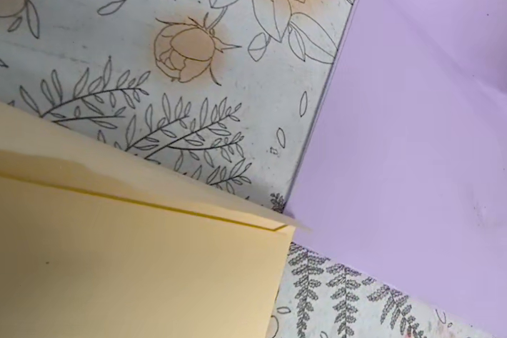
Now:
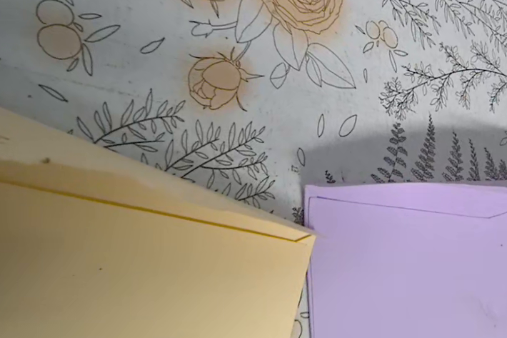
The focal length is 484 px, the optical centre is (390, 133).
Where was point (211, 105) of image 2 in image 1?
[180, 77]
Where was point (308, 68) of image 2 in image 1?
[291, 40]
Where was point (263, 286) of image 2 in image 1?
[236, 279]
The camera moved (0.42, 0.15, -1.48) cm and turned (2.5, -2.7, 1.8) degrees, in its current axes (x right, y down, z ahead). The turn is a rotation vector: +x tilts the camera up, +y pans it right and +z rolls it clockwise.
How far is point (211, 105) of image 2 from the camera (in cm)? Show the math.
Same point in image 1: (180, 77)
Lens distortion: small
Corrected for the turn = (180, 77) rotated by (-2.5, 2.7, -1.8) degrees = (206, 105)
Parallax in x = 206 - 211 = -5 px, too small to triangulate
Estimated depth ≈ 16.2 cm
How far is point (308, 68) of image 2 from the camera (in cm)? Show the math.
Same point in image 1: (291, 40)
Lens distortion: small, but non-square pixels can throw off triangulation
Estimated depth ≈ 19.2 cm
